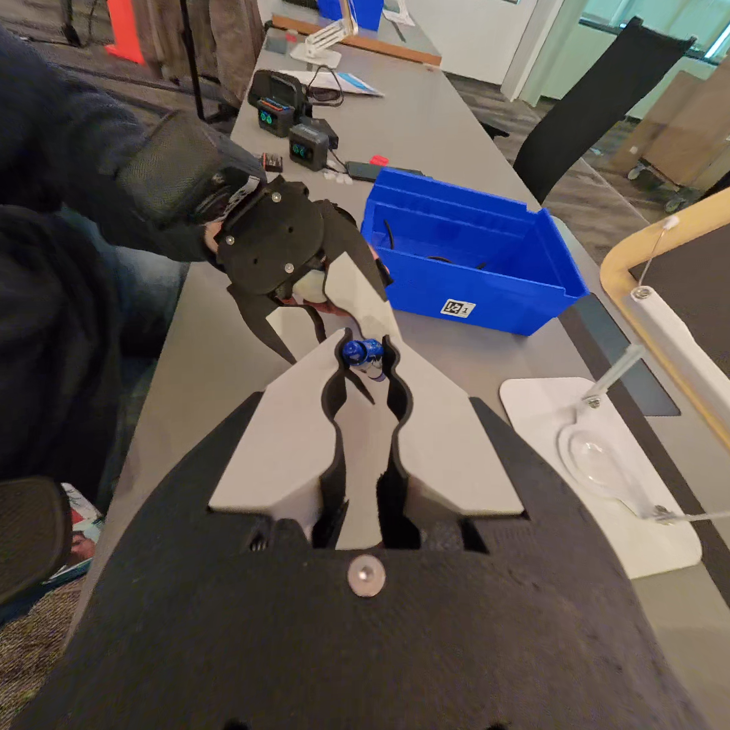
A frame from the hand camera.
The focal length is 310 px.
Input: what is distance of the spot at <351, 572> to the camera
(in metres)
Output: 0.051 metres
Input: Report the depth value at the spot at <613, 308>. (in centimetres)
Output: 55.9 centimetres
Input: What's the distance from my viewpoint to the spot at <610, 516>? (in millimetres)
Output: 325 millimetres
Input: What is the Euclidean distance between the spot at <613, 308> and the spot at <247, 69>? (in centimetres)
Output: 191.7 centimetres
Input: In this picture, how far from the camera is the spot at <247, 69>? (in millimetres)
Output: 1485 millimetres
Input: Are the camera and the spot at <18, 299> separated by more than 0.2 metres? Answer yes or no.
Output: Yes
